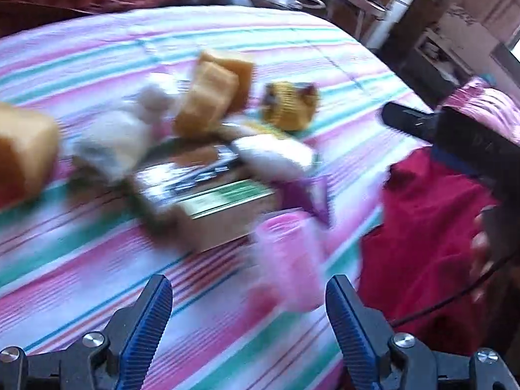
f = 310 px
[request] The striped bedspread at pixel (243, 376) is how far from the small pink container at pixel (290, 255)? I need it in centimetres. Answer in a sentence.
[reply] The estimated distance from the striped bedspread at pixel (243, 376) to the small pink container at pixel (290, 255) is 9.0 cm.
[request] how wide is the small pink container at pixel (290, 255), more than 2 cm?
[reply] Yes.
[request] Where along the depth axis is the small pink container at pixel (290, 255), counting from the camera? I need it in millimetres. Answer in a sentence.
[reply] From the viewpoint of this photo, the small pink container at pixel (290, 255) is 185 mm away.
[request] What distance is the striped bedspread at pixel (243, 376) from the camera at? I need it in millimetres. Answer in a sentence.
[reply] The striped bedspread at pixel (243, 376) lies at roughly 182 mm from the camera.
